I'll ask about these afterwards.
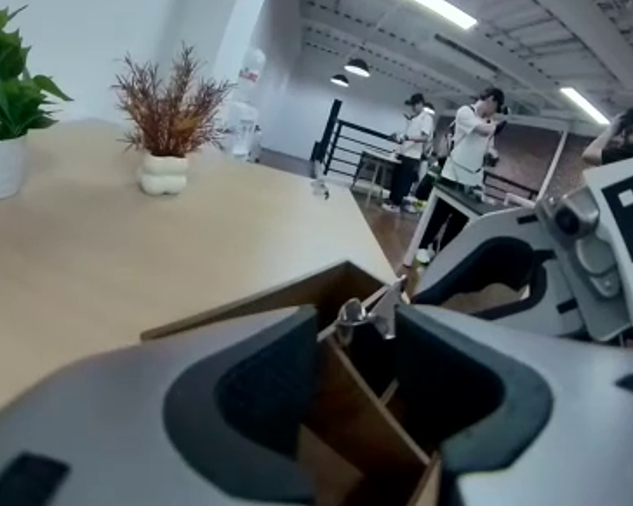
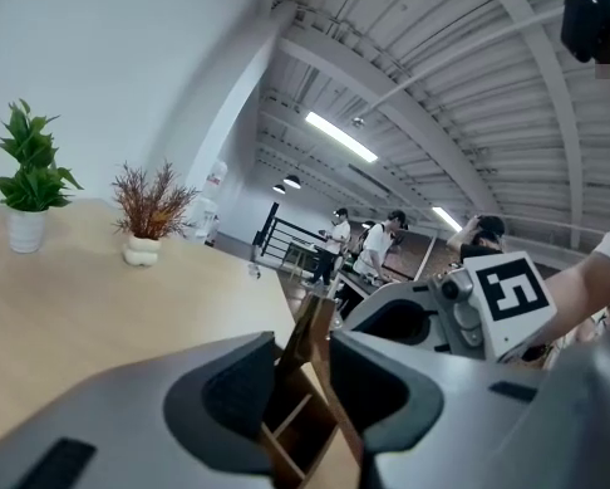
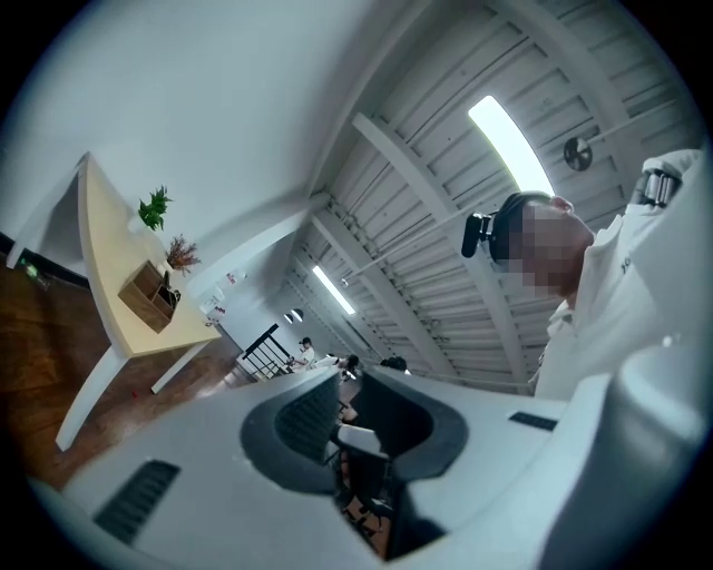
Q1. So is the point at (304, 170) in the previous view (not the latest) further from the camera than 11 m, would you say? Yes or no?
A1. No

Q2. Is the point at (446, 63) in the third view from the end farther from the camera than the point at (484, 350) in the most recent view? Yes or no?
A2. Yes

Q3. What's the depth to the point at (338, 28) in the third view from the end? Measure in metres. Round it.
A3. 3.3

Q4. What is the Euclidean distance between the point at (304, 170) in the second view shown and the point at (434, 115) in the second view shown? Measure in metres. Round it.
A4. 3.1

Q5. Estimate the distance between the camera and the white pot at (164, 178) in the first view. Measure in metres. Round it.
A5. 0.5

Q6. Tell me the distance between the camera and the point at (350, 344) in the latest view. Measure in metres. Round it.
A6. 4.7

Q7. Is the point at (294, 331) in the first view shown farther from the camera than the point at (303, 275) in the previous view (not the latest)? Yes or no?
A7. No

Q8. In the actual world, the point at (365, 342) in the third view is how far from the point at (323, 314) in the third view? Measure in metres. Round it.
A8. 1.4

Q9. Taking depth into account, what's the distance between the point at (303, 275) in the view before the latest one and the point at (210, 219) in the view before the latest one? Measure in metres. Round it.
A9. 2.1

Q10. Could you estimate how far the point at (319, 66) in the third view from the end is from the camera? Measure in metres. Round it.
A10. 3.8

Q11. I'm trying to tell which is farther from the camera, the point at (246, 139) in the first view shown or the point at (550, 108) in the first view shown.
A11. point at (550, 108) in the first view shown

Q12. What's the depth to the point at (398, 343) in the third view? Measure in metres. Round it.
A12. 4.1

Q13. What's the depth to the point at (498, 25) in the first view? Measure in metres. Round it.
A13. 2.0

